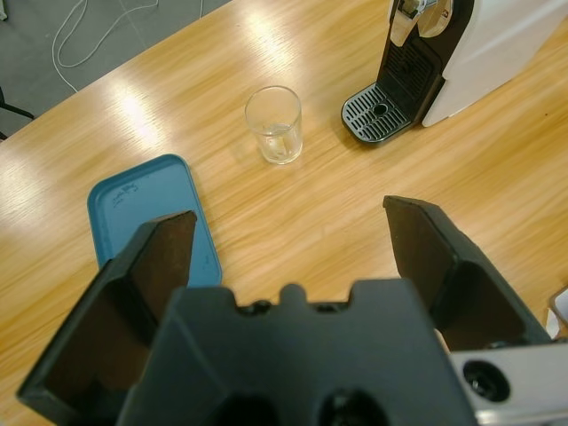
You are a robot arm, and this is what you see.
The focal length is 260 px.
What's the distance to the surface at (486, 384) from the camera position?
Looks like 48 mm.
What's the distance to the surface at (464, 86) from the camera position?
Looks like 320 mm.
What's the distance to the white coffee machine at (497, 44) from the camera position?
Looks like 270 mm.
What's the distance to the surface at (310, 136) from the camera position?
Looks like 408 mm.
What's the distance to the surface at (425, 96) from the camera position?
Looks like 318 mm.
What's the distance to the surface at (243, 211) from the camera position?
Looks like 392 mm.
